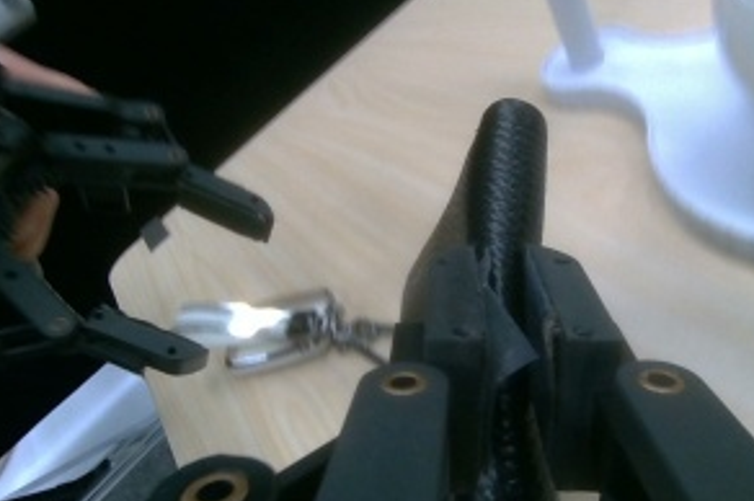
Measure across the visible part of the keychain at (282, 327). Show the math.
Physical size ~ 4.0 cm
Endpoints: (280, 301), (286, 366)
Size in pixels = sqrt((286 - 280)**2 + (366 - 301)**2) = 65 px
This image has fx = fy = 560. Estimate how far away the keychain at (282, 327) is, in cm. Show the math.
Depth = focal length * physical size / size in pixels = 560 * 4.0 / 65 = 34.5 cm
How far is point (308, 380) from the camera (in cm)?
29.8
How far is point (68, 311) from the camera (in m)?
0.20
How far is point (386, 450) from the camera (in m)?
0.06
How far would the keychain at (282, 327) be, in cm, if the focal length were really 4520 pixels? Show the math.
Depth = focal length * physical size / size in pixels = 4520 * 4.0 / 65 = 278.2 cm
